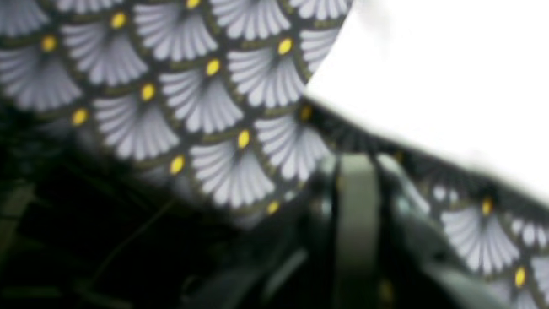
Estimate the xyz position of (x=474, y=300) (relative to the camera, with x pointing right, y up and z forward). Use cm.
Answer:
(3.2, -2.3, 6.8)

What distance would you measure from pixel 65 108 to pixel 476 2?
0.526 feet

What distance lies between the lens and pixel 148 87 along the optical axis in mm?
182

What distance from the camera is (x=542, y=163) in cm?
16.2

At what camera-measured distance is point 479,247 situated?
0.157 m

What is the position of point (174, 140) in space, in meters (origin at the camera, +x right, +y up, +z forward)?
(-0.035, 0.004, 0.177)

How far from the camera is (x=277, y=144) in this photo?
17.4cm

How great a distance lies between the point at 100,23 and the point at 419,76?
0.120m

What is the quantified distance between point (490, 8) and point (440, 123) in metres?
0.053

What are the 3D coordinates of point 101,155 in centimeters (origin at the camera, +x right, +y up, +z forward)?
(-6.1, -0.1, 17.8)

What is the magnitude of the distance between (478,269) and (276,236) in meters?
0.101

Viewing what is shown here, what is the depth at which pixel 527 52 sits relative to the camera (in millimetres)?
175

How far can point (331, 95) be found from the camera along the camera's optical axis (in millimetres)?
171

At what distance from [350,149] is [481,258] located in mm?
63

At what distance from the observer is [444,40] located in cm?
17.7

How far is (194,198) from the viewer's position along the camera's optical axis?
17.3 cm

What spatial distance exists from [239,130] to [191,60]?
3.2 centimetres

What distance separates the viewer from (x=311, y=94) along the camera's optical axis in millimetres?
173
